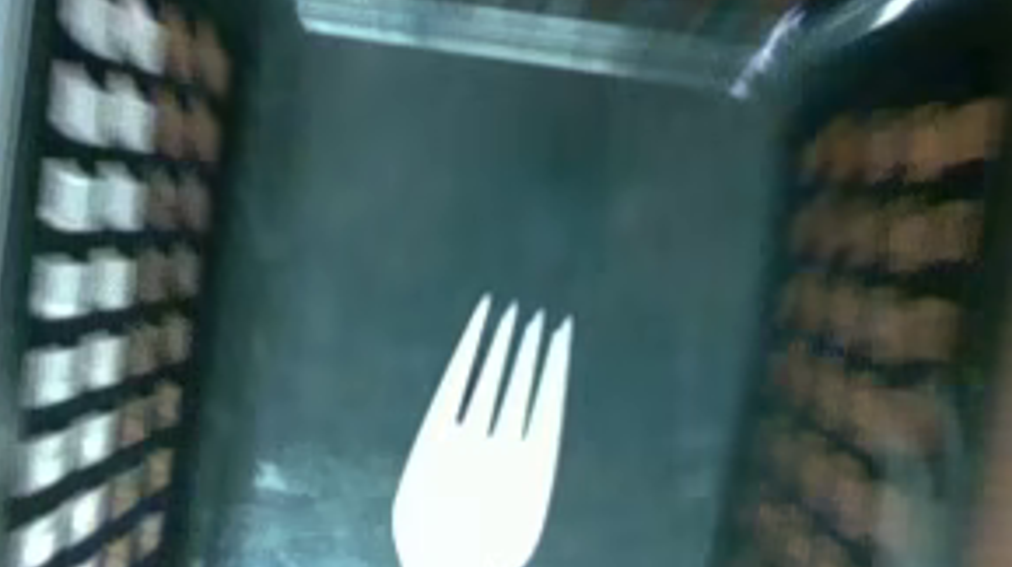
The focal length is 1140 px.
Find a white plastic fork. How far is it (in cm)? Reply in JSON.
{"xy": [481, 460], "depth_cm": 22.7}
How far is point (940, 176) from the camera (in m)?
0.149
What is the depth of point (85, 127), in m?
0.164
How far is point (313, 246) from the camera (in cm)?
22.6
